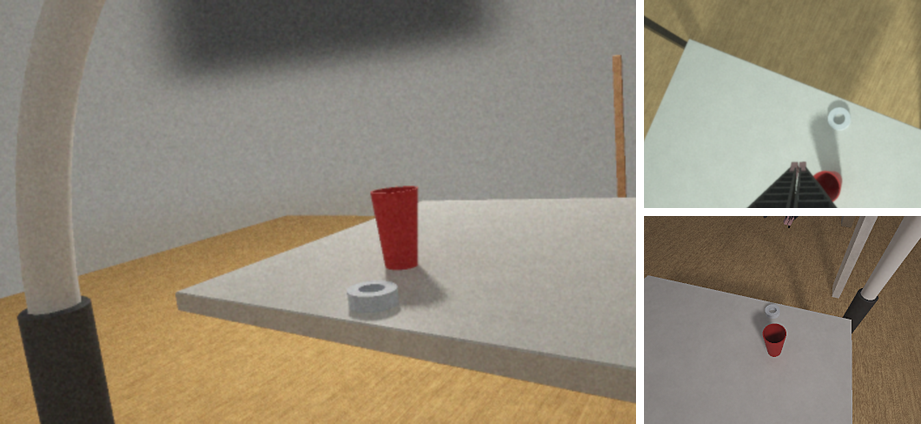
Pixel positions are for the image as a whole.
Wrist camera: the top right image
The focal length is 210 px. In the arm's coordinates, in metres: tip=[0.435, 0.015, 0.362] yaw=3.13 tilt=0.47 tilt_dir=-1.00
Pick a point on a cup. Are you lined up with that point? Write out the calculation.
Cup: pixel (830, 183)
Where the gripper would land: (845, 156)
Gap right in the picture ≈ -0.040 m
Gap up in the picture ≈ -0.068 m
Picture right, in the arm's axes = (cos(yaw), sin(yaw)) = (cos(3.13), sin(3.13)) = (-1.000, 0.012)
Picture up, in the arm's axes = (-sin(yaw), cos(yaw)) = (-0.012, -1.000)
Move = gap right * picture right + gap up * picture up = -0.040 * (-1.000, 0.012) + (-0.068) * (-0.012, -1.000) = (0.041, 0.068) m
New position = tip + move = (0.435, 0.015) + (0.041, 0.068) = (0.476, 0.083) m
Length of the move = sqrt(0.041^2 + 0.068^2) = 0.079 m
Lined up (within 0.02 m)? 0.079 >= 0.02, so no
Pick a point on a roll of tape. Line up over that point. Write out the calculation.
Roll of tape: pixel (835, 113)
Where the gripper would land: (845, 156)
Gap right in the picture ≈ -0.019 m
Gap up in the picture ≈ 0.115 m
Picture right, in the arm's axes = (cos(yaw), sin(yaw)) = (cos(3.13), sin(3.13)) = (-1.000, 0.012)
Picture up, in the arm's axes = (-sin(yaw), cos(yaw)) = (-0.012, -1.000)
Move = gap right * picture right + gap up * picture up = -0.019 * (-1.000, 0.012) + 0.115 * (-0.012, -1.000) = (0.018, -0.115) m
New position = tip + move = (0.435, 0.015) + (0.018, -0.115) = (0.453, -0.100) m
Length of the move = sqrt(0.018^2 + (-0.115)^2) = 0.116 m
Lined up before moving (within 0.02 m)? 0.116 >= 0.02, so no
